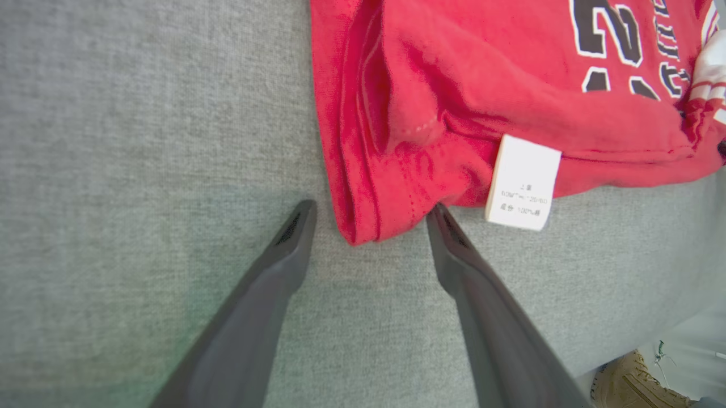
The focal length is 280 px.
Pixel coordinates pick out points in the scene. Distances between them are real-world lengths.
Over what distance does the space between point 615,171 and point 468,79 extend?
10.0cm

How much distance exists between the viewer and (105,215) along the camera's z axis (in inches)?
2.80

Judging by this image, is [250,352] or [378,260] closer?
[250,352]

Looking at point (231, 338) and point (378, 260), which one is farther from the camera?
point (378, 260)

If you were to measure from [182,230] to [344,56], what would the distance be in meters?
0.072

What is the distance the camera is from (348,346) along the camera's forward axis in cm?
10.4

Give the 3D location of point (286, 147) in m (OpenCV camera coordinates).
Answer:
(-0.024, -0.016, 0.088)

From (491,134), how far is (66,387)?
0.153m

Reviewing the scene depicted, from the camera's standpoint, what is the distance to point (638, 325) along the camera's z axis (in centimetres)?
20.5

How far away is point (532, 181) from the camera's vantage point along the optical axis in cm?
10.2

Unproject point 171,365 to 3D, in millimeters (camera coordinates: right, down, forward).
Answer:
(-58, 52, 81)

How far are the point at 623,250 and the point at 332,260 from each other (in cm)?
19.5

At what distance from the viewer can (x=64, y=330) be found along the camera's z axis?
0.070m

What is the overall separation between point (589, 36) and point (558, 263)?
0.125 metres

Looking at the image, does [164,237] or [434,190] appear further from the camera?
[434,190]

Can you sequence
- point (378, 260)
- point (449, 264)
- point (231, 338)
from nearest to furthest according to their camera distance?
1. point (231, 338)
2. point (449, 264)
3. point (378, 260)

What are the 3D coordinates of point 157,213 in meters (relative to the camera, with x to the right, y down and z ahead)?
(-0.057, 0.005, 0.076)

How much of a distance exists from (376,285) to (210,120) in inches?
3.10

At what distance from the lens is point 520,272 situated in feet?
0.440

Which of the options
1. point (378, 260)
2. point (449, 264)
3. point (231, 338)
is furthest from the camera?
point (378, 260)

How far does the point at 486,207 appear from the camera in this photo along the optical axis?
0.101 meters

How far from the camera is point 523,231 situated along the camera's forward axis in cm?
13.2

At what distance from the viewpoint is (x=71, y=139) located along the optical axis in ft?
0.220
